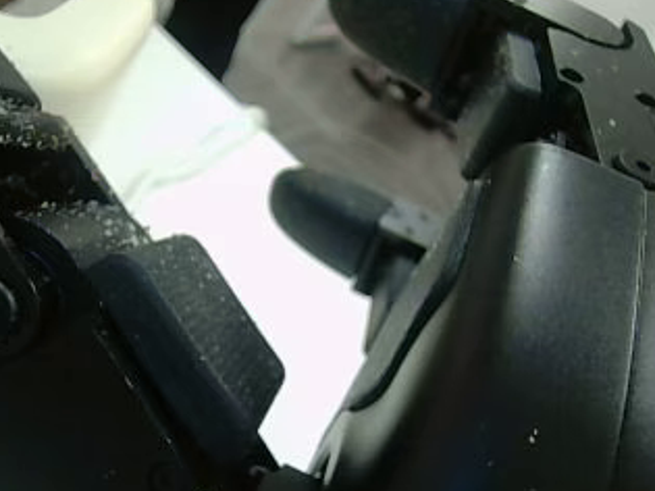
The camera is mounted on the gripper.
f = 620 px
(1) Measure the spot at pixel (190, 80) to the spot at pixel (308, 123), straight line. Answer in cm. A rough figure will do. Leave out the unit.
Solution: 207
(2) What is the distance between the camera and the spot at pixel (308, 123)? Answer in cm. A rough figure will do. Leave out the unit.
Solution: 265
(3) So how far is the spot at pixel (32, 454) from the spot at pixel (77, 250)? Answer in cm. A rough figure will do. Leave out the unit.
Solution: 2
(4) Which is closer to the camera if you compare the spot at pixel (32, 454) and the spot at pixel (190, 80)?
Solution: spot at pixel (32, 454)
